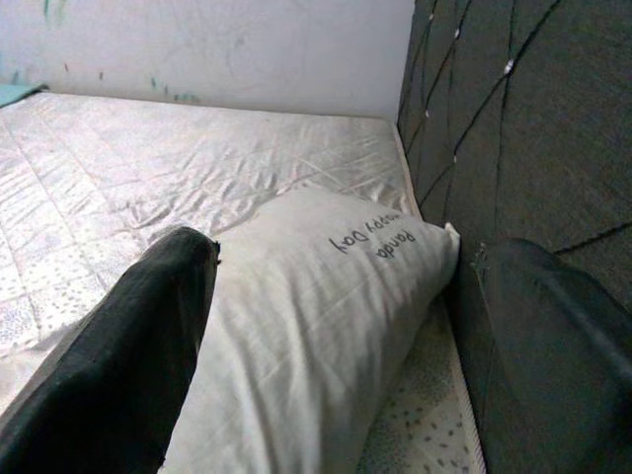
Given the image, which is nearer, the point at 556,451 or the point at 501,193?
the point at 556,451

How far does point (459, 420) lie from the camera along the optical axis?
0.481m

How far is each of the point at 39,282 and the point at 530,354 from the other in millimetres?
737

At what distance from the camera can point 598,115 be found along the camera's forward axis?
30.9cm

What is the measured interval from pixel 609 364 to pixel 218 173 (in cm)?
95.8

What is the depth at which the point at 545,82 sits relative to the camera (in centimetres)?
39.1

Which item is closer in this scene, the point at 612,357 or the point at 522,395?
the point at 612,357

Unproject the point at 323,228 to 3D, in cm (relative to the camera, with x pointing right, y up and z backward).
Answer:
(0.7, 0.6, -51.7)

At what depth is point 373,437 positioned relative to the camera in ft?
1.507

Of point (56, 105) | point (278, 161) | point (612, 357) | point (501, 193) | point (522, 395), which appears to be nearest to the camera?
point (612, 357)

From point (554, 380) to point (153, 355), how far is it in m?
0.071

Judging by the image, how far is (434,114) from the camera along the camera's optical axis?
812 millimetres

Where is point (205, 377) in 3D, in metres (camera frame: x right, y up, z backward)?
(-0.094, -0.122, -0.341)

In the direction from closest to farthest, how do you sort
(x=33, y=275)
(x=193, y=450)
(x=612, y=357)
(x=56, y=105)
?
(x=612, y=357), (x=193, y=450), (x=33, y=275), (x=56, y=105)

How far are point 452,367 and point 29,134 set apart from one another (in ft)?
3.867

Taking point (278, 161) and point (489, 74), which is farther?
point (278, 161)

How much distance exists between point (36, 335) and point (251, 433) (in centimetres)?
41.4

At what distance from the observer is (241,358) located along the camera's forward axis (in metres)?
0.356

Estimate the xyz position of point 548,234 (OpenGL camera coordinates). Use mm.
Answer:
(204, -1, -360)

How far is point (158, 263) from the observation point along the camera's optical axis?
7.6 cm

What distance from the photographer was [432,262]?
54.3 centimetres

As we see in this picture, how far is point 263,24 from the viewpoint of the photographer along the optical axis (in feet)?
3.971

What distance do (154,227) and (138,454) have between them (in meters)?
0.765
